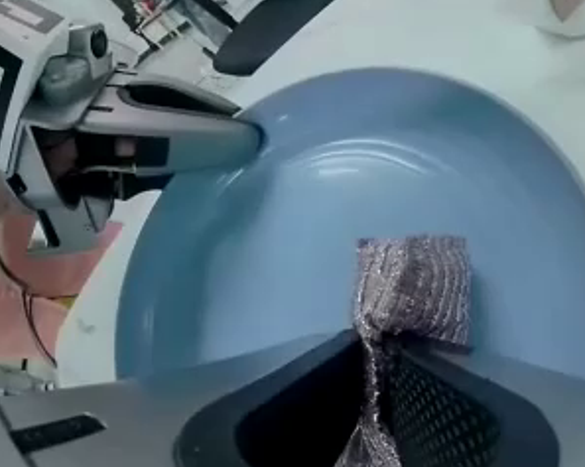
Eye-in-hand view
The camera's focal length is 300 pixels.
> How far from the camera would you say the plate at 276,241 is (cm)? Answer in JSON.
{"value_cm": 18.4}
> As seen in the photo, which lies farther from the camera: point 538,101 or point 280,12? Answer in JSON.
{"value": "point 280,12"}
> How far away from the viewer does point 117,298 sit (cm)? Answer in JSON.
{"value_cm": 27.3}
